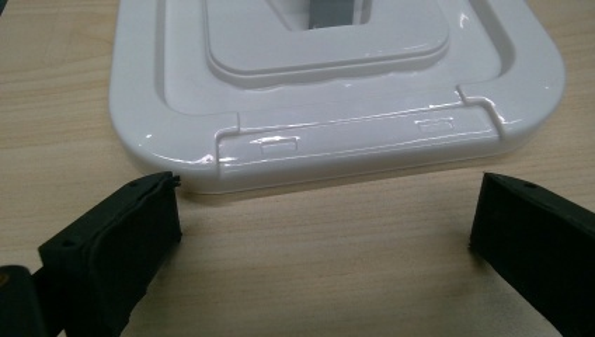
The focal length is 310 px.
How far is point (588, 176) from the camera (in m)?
0.111
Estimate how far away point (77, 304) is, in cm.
5.7
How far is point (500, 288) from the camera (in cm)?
9.4
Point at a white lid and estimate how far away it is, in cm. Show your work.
Pixel: (336, 90)
Endpoints: (110, 96), (560, 96)
Span in the image = 560 - 110 = 450 px
Actual span ≈ 16.3 cm
Distance = focal length · actual span / span in the image = 310 · 16.3 / 450 = 11.2 cm
